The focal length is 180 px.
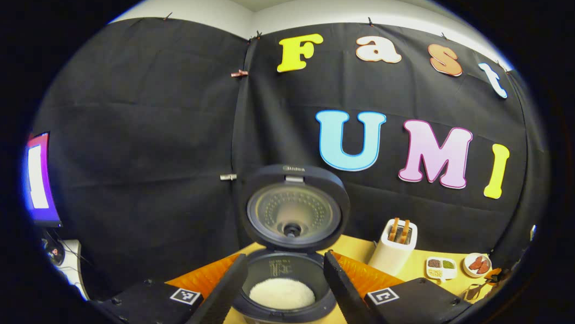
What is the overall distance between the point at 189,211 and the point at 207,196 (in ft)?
0.47

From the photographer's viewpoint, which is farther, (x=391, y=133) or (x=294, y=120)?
(x=294, y=120)

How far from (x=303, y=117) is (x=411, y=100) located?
539 millimetres

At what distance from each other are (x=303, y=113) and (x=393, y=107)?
442 mm

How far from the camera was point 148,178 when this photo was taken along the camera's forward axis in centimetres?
59.7

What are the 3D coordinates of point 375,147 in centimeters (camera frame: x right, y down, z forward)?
(37.7, -8.0, 68.2)

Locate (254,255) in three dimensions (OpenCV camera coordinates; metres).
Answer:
(-0.083, 0.260, 0.369)

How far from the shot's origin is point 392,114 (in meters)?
0.64

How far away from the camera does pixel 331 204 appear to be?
31.7 centimetres

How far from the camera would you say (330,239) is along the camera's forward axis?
1.151 feet

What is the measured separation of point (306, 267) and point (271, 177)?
0.27 m

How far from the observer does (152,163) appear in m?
0.61

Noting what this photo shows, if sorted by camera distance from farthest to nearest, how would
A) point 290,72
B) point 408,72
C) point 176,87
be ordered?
1. point 290,72
2. point 176,87
3. point 408,72

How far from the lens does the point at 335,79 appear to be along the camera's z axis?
76.4 cm

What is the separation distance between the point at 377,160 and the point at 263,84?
31.40 inches

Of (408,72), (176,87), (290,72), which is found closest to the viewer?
(408,72)

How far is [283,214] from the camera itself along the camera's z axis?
357 millimetres

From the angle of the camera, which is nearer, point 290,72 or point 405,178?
point 405,178

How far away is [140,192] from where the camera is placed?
1.835 feet

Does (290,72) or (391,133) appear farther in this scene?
(290,72)

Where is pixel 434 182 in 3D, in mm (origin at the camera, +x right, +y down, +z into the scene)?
(622, 79, 539)

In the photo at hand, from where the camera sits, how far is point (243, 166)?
1.00 metres

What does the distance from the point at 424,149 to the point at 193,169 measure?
3.569 ft
